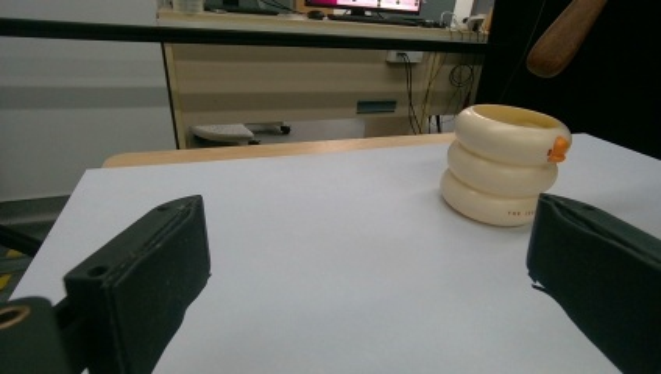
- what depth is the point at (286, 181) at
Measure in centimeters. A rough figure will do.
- 38 centimeters
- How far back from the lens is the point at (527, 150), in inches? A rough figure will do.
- 11 inches
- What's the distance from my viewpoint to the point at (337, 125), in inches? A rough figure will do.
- 93 inches
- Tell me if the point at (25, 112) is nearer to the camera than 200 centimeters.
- yep
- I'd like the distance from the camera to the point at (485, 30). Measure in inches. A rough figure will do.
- 61 inches
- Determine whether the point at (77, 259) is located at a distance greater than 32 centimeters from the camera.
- nope
